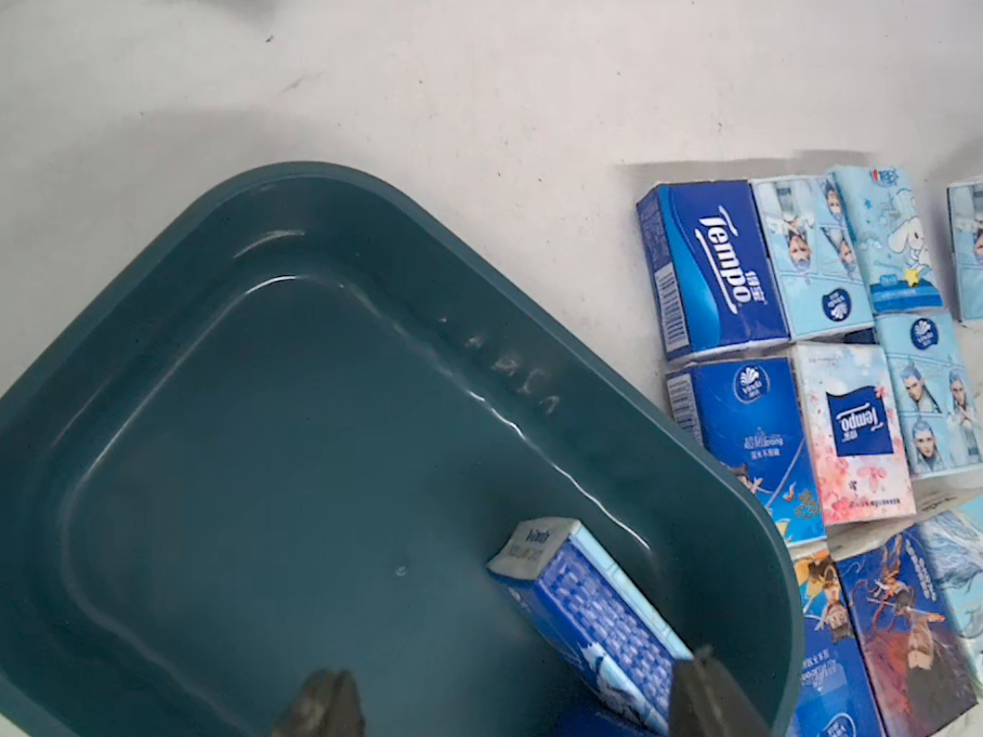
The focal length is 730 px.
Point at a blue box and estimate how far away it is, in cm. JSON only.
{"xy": [702, 235], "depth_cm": 32.1}
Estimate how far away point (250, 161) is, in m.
0.286
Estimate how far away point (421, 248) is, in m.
0.244
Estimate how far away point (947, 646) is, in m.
0.311
